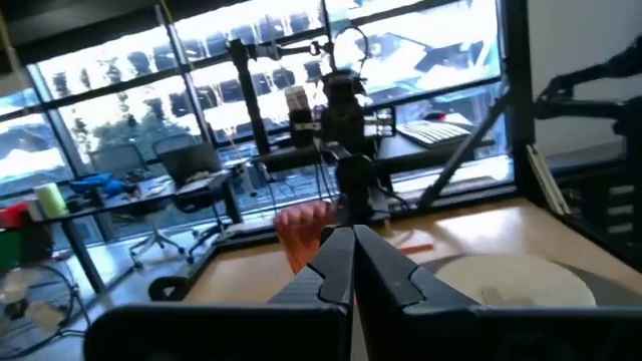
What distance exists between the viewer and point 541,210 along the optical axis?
2.118 feet

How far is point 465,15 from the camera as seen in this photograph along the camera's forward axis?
308.3 centimetres

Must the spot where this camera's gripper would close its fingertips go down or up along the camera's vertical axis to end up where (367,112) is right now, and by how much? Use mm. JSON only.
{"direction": "up", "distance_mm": 146}

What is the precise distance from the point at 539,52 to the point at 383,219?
1.486 ft

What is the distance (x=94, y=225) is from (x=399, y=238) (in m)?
3.92

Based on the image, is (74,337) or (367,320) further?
(74,337)

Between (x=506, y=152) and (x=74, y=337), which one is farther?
(x=74, y=337)

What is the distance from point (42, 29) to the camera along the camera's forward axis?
10.149 ft

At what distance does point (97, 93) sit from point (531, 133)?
3.95 metres

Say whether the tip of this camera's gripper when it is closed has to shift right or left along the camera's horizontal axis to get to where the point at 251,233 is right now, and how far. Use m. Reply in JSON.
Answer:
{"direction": "left", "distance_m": 0.201}

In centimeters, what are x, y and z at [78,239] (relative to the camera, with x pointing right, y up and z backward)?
(-209.0, -47.3, -273.6)

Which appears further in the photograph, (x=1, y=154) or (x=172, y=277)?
(x=1, y=154)

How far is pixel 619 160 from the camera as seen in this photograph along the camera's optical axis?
0.70m

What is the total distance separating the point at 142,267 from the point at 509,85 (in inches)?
132.16

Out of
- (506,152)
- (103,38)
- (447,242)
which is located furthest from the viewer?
(103,38)

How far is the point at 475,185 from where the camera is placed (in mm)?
783

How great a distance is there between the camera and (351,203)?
740 millimetres

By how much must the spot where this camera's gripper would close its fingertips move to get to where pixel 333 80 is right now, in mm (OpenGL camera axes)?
(7, 204, -473)

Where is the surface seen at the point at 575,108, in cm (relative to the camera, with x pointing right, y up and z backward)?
(61.0, 18.2, -78.0)

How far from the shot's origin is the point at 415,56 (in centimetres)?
319.3

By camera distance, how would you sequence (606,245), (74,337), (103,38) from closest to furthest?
(606,245), (74,337), (103,38)

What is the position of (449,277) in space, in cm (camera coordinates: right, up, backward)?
(16.5, -12.3, -42.5)

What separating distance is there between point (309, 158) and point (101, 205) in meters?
1.91

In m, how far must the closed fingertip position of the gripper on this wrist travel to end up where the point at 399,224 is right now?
0.65

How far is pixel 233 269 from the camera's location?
2.386 ft

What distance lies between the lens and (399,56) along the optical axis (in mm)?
3197

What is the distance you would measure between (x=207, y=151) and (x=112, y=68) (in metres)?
1.87
